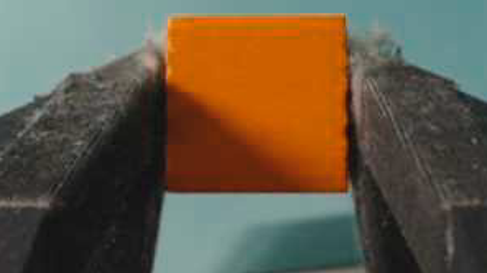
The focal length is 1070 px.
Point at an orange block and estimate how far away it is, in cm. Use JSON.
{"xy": [257, 83], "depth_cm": 13.9}
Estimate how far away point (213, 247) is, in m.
0.371
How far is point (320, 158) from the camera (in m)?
0.136
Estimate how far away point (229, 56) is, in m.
0.140
